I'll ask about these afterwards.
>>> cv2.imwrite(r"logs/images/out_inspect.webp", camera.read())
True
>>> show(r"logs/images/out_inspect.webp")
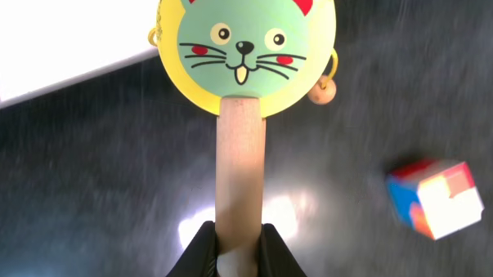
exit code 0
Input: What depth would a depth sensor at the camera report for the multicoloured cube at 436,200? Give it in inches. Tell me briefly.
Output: About 9.9 inches.
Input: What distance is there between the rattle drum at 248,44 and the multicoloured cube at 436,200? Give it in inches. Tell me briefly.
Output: That's roughly 10.4 inches.
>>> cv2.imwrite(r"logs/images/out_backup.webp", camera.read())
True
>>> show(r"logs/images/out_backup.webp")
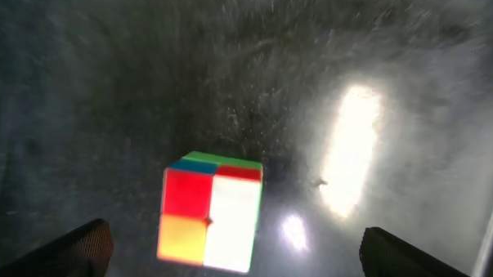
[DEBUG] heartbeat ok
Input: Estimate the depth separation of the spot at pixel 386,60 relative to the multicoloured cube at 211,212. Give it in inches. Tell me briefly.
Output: 1.3 inches.
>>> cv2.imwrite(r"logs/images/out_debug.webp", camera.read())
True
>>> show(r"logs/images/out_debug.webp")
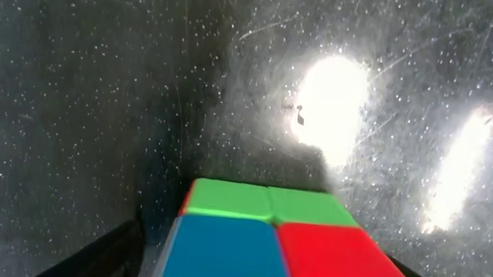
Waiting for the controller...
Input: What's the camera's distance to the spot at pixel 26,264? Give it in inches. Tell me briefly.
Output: It's roughly 3.7 inches from the lens.
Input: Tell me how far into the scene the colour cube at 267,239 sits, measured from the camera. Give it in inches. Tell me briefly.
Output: It's roughly 2.5 inches from the lens.
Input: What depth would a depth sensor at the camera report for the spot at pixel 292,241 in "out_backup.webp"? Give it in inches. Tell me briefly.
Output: 7.3 inches from the camera.
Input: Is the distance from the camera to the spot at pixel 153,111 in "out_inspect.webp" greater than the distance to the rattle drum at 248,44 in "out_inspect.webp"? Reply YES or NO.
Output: YES
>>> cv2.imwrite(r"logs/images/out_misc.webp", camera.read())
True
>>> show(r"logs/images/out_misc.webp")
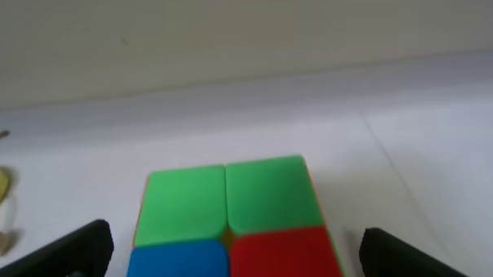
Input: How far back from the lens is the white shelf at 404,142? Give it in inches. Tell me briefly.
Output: About 6.8 inches.
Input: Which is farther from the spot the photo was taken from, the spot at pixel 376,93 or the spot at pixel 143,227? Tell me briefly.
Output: I think the spot at pixel 376,93.
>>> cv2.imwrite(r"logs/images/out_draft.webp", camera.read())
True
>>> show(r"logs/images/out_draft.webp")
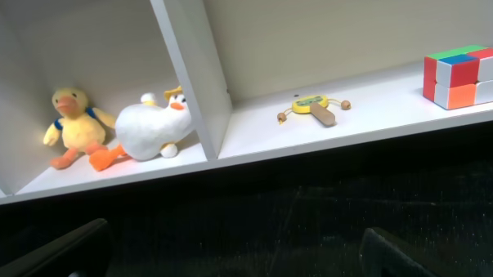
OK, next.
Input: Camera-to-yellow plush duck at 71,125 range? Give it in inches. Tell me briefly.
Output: Maybe 16.5 inches.
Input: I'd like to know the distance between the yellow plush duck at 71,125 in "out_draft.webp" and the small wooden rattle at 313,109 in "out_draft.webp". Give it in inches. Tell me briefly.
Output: Close to 14.7 inches.
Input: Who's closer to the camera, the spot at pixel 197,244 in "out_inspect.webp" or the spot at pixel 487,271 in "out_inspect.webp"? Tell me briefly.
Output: The closer one is the spot at pixel 197,244 in "out_inspect.webp".
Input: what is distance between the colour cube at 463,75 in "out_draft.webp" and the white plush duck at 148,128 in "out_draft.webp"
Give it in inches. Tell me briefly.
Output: About 13.8 inches apart.
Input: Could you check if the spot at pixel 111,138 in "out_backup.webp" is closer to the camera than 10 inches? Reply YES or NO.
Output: YES
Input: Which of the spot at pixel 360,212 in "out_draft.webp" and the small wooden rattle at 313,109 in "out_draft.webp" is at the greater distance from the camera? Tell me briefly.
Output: The small wooden rattle at 313,109 in "out_draft.webp" is farther.
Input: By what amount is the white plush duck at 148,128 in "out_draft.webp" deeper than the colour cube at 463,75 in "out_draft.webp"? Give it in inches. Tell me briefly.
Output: It's 2.5 inches deeper.
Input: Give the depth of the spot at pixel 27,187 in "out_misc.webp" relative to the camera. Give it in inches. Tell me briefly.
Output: 6.6 inches from the camera.
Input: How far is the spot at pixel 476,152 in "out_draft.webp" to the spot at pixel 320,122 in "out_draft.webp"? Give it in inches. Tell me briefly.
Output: The distance is about 7.9 inches.
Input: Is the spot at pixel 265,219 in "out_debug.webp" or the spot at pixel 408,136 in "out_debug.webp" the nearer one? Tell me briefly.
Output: The spot at pixel 265,219 in "out_debug.webp" sits closer.
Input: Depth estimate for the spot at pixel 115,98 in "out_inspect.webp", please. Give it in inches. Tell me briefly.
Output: That's 10.6 inches.
